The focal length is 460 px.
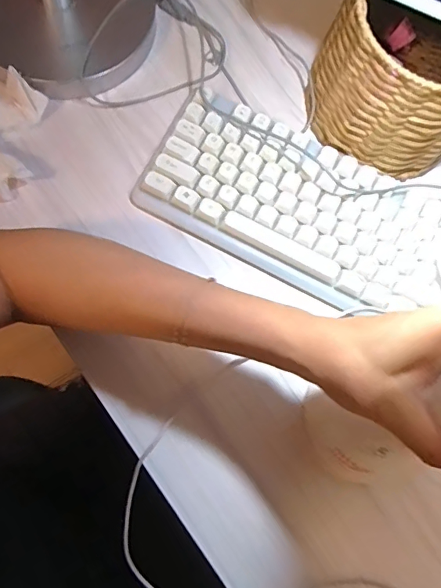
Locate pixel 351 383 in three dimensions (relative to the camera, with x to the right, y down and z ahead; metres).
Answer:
(0.070, 0.049, 0.249)

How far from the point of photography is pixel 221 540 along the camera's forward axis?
13.41 inches

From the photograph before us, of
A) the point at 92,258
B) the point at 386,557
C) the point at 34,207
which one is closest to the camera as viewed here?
the point at 92,258

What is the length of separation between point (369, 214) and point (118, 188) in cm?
22.5

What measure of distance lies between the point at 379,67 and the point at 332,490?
12.77 inches

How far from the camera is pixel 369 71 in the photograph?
0.367 metres

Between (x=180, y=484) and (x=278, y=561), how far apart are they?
92mm

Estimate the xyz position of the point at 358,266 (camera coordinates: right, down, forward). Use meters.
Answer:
(0.116, -0.022, 0.396)

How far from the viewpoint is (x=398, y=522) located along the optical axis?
349 millimetres

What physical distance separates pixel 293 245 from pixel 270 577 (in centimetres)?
25.9

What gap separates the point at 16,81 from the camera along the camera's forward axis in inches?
15.74

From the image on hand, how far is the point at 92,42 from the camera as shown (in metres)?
0.424

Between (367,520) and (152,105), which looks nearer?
(367,520)

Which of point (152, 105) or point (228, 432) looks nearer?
point (228, 432)

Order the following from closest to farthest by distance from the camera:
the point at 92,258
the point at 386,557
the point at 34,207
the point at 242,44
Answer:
the point at 92,258
the point at 386,557
the point at 34,207
the point at 242,44

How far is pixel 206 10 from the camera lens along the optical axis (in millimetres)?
490

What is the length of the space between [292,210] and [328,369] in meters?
0.182

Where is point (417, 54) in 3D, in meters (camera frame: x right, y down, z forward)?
(0.197, -0.240, 0.489)

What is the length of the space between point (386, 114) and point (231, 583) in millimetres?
380

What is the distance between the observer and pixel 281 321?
0.882 feet

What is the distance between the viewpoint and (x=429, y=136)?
1.302 feet

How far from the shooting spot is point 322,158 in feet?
1.366

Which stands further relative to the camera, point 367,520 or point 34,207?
point 34,207
